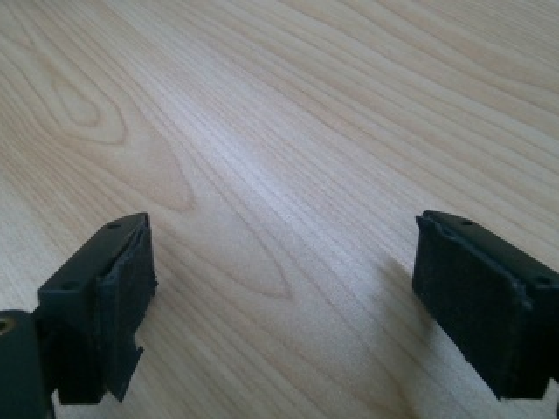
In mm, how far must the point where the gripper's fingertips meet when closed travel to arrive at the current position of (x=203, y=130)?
47

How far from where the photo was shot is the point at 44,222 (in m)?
0.109

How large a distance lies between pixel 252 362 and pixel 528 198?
10.1cm

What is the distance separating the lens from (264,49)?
0.154 metres

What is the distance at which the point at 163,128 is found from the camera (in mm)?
130

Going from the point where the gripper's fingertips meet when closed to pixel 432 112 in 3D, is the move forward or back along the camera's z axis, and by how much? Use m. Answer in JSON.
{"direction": "forward", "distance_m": 0.030}

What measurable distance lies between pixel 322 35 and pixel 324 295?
111 millimetres

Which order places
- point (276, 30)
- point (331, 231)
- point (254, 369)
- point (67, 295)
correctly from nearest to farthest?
point (67, 295) → point (254, 369) → point (331, 231) → point (276, 30)

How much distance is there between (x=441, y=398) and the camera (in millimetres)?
95

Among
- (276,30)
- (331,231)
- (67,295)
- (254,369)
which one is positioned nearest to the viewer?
(67,295)

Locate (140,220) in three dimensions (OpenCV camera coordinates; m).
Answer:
(-0.031, 0.003, 0.083)

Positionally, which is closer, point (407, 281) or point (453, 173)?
point (407, 281)

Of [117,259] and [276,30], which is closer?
[117,259]

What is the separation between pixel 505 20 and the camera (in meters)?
0.173

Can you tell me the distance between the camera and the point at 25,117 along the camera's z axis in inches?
5.04

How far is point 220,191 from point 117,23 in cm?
9.6

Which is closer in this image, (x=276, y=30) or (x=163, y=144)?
(x=163, y=144)

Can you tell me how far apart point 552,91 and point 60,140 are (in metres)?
0.183

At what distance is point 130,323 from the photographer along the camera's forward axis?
7.1 centimetres

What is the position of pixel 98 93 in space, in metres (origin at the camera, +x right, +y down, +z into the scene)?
(-0.067, -0.043, 0.136)

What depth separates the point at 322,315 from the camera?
0.103 m

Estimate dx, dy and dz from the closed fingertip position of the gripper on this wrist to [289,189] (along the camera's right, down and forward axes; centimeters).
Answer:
(0.2, -1.3, 0.9)

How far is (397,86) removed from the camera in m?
0.148

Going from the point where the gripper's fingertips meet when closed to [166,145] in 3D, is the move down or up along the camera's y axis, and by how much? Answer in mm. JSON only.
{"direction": "up", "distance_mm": 28}

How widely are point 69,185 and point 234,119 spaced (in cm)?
5.9

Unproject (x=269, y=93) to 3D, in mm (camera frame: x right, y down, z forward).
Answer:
(-4, -43, 142)

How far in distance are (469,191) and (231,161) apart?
7.7cm
